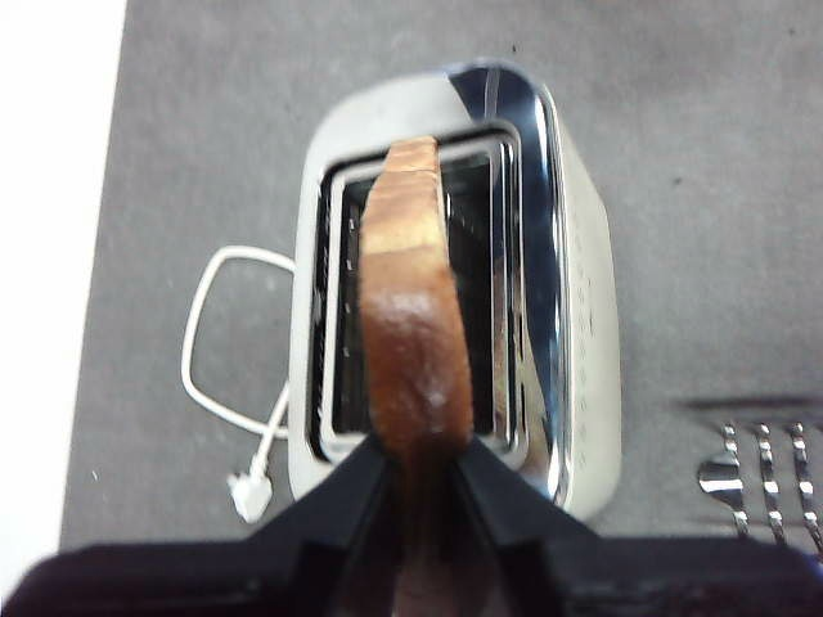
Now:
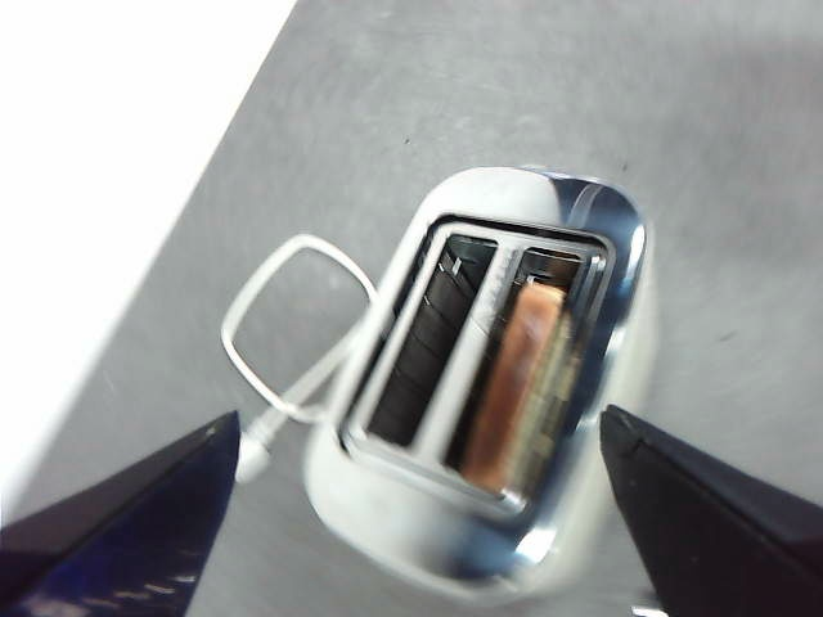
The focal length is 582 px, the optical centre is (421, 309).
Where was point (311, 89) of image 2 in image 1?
[172, 94]
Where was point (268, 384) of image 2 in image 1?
[247, 415]
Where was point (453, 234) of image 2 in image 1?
[350, 183]
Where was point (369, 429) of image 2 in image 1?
[339, 424]
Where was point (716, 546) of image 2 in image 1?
on the gripper
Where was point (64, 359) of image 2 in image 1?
[37, 463]
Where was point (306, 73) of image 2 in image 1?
[161, 80]
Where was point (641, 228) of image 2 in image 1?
[536, 95]
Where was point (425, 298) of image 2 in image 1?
[344, 265]
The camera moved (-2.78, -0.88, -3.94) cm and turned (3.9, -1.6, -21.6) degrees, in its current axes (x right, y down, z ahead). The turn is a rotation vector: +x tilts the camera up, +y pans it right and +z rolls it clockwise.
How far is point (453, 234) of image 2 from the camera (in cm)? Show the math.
Same point in image 1: (350, 183)
Lens distortion: small
With the camera's turn undone = (350, 183) rotated by (-3.9, 1.6, 21.6) degrees = (410, 209)
Disparity in x = 410 - 453 = -43 px
Pixels from centre = 410 - 421 = -11 px
Depth = (focal length · move right - pixels from centre · move ahead) / disparity = (582 · (-2.78) - (-11) · (-3.94)) / (-43) = (-1617.96 - 43.34) / (-43) = -1661.3 / (-43) = 38.6 cm
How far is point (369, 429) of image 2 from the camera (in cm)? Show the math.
Same point in image 1: (339, 424)
Lens distortion: small
With the camera's turn undone = (339, 424) rotated by (-3.9, 1.6, 21.6) degrees = (310, 428)
Disparity in x = 310 - 369 = -59 px
Pixels from centre = 310 - 421 = -111 px
Depth = (focal length · move right - pixels from centre · move ahead) / disparity = (582 · (-2.78) - (-111) · (-3.94)) / (-59) = (-1617.96 - 437.34) / (-59) = -2055.3 / (-59) = 34.8 cm
